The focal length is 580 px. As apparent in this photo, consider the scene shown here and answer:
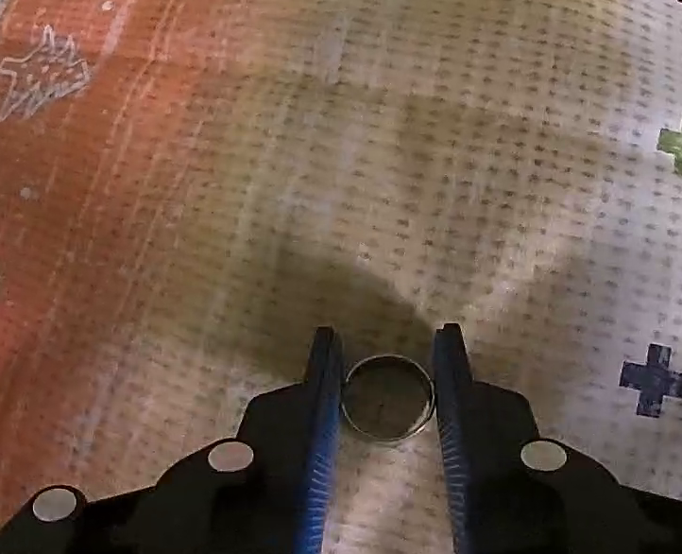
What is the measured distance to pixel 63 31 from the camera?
0.165 m

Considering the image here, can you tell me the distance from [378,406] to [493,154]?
6.3 cm

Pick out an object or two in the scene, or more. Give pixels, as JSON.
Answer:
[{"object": "flat-lying ring", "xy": [388, 398]}]

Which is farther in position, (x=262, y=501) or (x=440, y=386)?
(x=440, y=386)

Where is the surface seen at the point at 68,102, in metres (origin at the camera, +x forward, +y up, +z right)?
(0.156, 0.050, -0.083)

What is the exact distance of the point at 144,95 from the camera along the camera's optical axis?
152 mm

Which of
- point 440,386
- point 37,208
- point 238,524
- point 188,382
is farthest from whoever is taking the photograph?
point 37,208

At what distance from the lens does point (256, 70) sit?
0.147 metres

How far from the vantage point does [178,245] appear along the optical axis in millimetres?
138

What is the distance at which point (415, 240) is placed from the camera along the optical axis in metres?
0.128

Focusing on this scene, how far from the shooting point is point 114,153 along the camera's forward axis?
0.148m

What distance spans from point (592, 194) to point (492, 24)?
5.3 cm

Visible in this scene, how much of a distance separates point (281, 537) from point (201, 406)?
6.0cm

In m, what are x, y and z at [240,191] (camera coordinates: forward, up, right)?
(0.138, 0.020, -0.024)

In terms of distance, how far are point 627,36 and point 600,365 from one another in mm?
86

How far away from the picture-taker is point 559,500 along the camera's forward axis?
71 mm

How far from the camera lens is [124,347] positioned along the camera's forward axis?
5.22 inches
